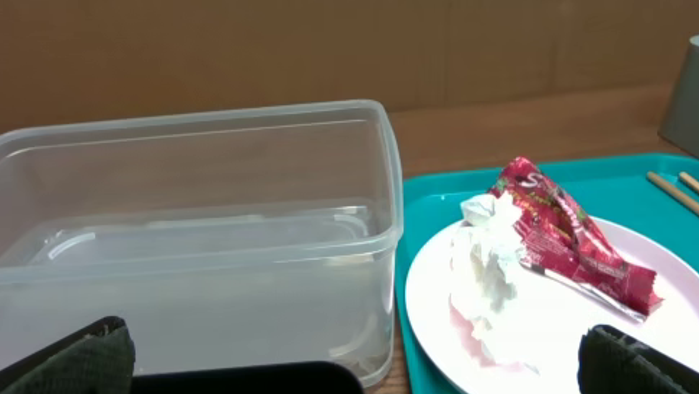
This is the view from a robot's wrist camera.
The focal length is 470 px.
Query: How far to go forward till I'm level with the red snack wrapper? (Unit: centimeters)
Result: about 19.7 cm
Query: lateral offset of the red snack wrapper from the gripper fingers? (Unit: centimeters)
Result: right 14.6 cm
